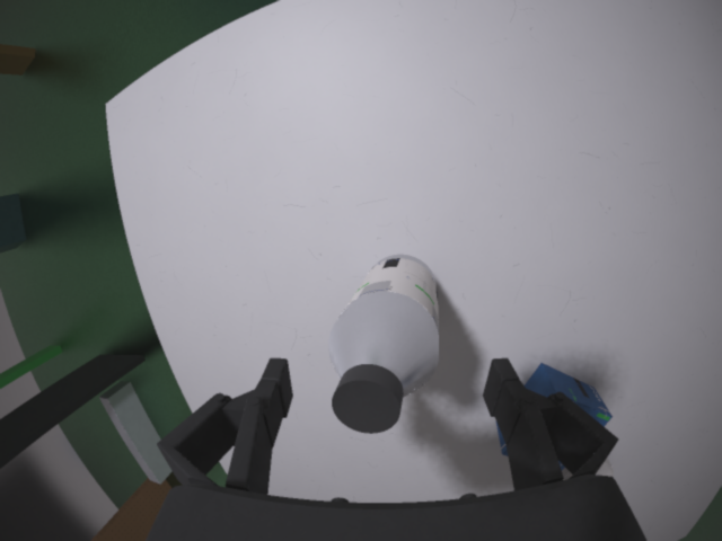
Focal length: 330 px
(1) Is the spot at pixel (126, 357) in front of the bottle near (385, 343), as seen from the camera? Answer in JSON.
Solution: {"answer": false}
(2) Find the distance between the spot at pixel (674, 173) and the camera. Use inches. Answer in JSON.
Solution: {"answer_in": 7.8}
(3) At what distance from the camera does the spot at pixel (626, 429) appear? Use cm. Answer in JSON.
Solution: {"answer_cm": 27.0}
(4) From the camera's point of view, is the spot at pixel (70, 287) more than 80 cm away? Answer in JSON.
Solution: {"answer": true}
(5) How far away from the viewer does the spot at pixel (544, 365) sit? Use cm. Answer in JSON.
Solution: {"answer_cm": 26.6}
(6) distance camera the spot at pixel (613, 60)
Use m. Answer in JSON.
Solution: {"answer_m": 0.186}
